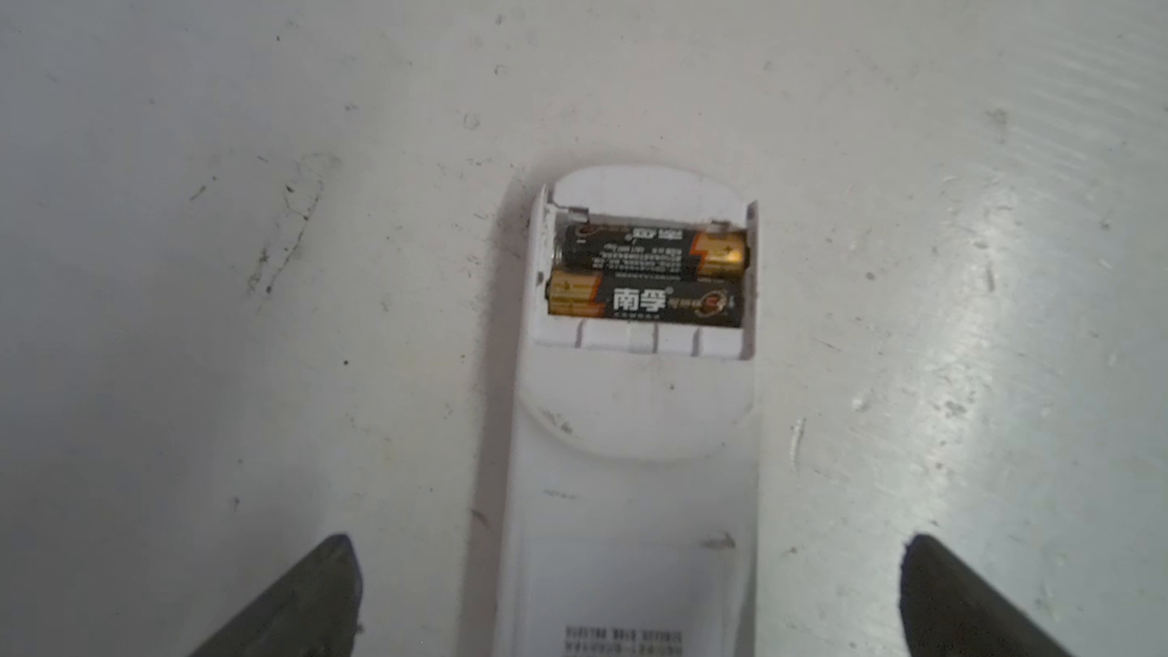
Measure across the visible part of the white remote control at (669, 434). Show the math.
Physical span ~ 5.4 cm
Opposite edges: (510, 425), (758, 440)
Span in pixels = sqrt((758 - 510)**2 + (440 - 425)**2) = 248 px
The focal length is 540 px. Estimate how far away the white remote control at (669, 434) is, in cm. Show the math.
Depth = focal length * physical span / span in pixels = 540 * 5.4 / 248 = 11.8 cm
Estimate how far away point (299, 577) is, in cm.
7.6
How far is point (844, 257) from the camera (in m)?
0.144
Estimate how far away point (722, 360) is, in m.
0.123
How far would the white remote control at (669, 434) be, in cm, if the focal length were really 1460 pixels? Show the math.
Depth = focal length * physical span / span in pixels = 1460 * 5.4 / 248 = 31.8 cm
